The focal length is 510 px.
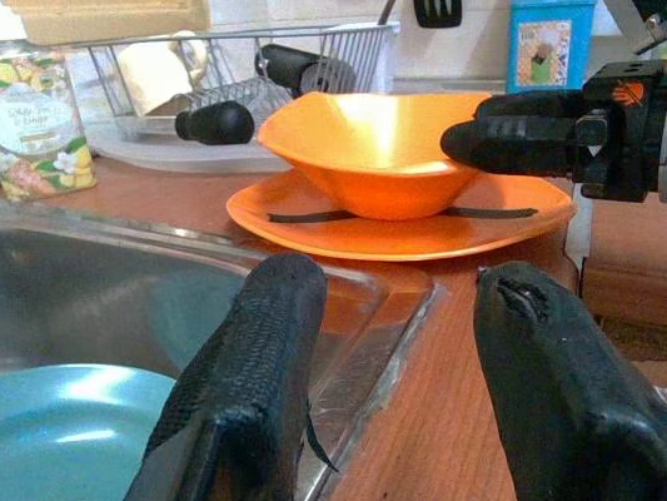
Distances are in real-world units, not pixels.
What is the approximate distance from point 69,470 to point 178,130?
0.316 metres

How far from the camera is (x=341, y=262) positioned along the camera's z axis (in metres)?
0.294

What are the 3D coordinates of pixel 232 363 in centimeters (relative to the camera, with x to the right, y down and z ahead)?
(-1.3, 1.5, 6.6)

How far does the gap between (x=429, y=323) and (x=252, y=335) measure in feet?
0.615

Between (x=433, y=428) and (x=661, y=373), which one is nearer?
(x=433, y=428)

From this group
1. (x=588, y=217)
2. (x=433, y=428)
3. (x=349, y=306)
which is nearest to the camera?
(x=433, y=428)

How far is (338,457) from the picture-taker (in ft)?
0.574

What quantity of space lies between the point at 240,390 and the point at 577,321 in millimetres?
49

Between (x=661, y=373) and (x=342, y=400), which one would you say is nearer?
(x=342, y=400)

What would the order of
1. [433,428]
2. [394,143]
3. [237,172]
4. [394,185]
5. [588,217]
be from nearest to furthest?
[433,428] → [394,185] → [588,217] → [394,143] → [237,172]

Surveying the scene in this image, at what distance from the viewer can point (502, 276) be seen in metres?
0.093

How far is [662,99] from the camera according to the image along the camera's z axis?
20.9cm

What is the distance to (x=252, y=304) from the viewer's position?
3.07 inches

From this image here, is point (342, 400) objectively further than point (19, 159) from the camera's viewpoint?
No

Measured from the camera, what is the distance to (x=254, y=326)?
7.2 cm

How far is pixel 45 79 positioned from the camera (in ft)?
1.406

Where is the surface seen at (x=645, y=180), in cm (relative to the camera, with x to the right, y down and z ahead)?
(14.1, -3.1, 22.1)

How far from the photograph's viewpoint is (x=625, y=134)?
0.217 meters

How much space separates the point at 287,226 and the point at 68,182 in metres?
0.245

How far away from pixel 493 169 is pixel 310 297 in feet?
0.651

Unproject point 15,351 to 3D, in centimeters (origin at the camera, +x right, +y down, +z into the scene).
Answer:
(-25.9, 8.2, 41.8)

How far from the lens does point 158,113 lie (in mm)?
582

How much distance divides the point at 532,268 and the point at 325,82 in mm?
571
